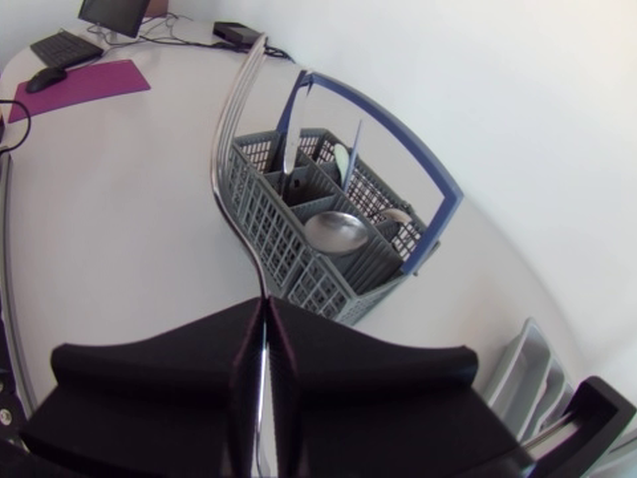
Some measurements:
Which sits further from the lens, the basket @ x=308, y=252 or pixel x=400, y=320? Answer: pixel x=400, y=320
Estimate the depth separation of pixel x=388, y=146 relative to pixel x=317, y=136. Report lengths in centimeters. Round it. Leave out the unit. Answer: 32
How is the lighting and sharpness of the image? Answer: The scene is brightly lit, but the image is a little soft.
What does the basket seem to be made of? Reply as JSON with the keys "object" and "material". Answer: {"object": "basket", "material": "plastic"}
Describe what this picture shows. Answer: A black gripper is over a white table with a grey cutlery basket that has a blue handle and holds some utensils, with a grey tray to the right and a keyboard and mouse in the background.
What's the straight distance from the basket @ x=308, y=252 over to pixel x=433, y=106 in centimeters? Round it. Leave out the unit. Answer: 64
